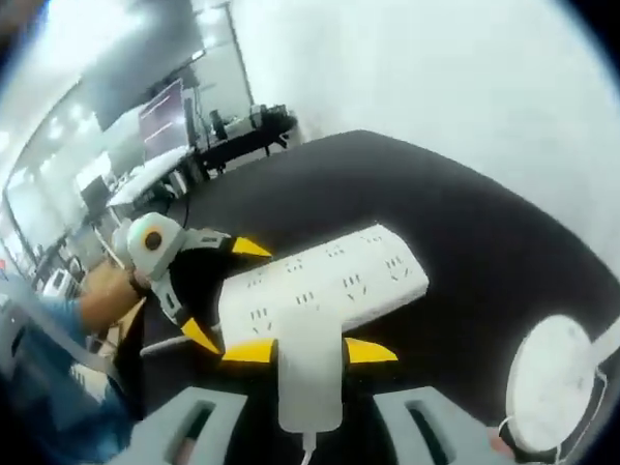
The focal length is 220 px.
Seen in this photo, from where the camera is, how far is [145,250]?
0.657ft

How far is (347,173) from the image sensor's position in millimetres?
445

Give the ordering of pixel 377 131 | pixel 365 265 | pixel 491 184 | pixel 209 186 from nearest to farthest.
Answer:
pixel 365 265, pixel 491 184, pixel 209 186, pixel 377 131

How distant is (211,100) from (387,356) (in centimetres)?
290.9

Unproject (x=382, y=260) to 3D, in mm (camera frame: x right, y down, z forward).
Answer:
(71, 27, 204)

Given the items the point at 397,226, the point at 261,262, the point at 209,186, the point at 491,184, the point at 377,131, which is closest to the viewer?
the point at 261,262

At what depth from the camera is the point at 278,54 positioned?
1.038m

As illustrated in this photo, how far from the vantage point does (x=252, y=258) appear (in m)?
0.252

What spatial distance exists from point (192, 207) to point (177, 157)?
18.7cm

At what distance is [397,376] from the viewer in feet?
0.212

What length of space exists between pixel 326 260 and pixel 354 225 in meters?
0.108

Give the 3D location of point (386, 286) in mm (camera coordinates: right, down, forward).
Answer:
(70, 49, 188)

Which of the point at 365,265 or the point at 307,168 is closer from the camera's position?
the point at 365,265

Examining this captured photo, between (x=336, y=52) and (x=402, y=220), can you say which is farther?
(x=336, y=52)

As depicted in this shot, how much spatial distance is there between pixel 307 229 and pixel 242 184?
0.924 ft

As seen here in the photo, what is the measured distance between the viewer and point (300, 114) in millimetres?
1203

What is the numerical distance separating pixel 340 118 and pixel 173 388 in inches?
39.13

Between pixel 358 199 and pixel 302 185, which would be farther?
pixel 302 185

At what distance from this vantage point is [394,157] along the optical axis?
18.56 inches

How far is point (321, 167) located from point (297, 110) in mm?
945

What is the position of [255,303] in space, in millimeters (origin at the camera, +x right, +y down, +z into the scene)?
(-52, 67, 194)

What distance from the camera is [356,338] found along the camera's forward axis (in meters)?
0.179

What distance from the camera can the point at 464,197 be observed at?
30.6cm
